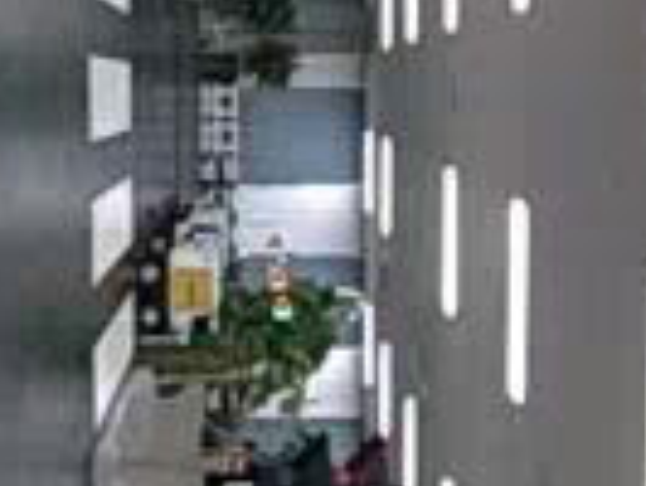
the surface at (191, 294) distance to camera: 8841 millimeters
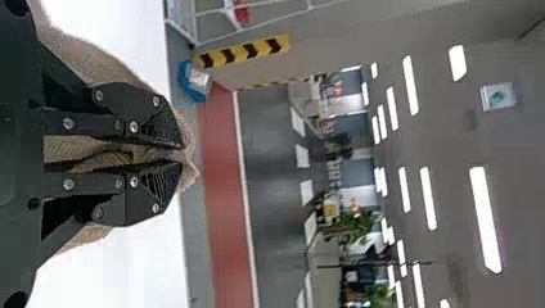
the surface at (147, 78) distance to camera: 451 millimeters
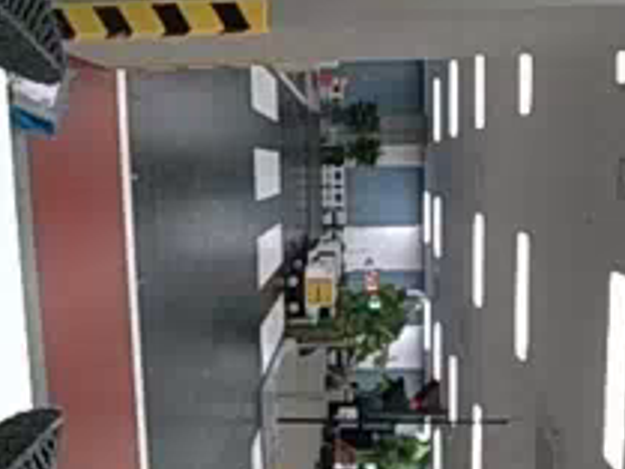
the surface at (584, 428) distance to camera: 4683 millimeters
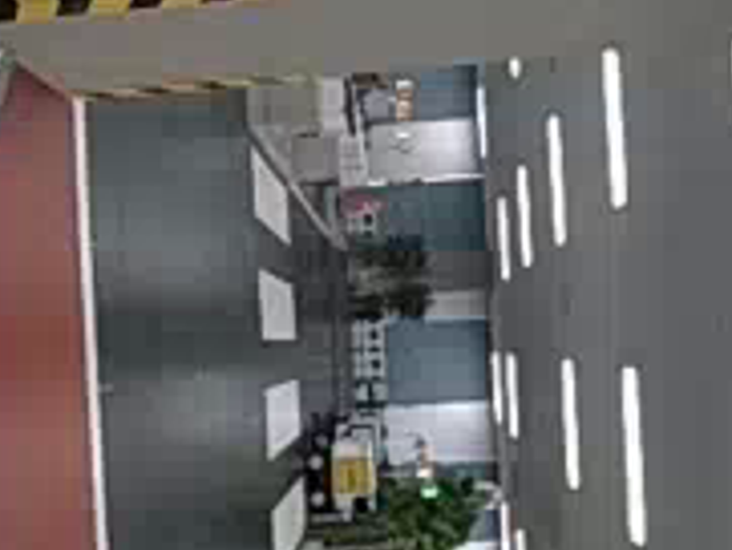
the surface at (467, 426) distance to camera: 13952 millimeters
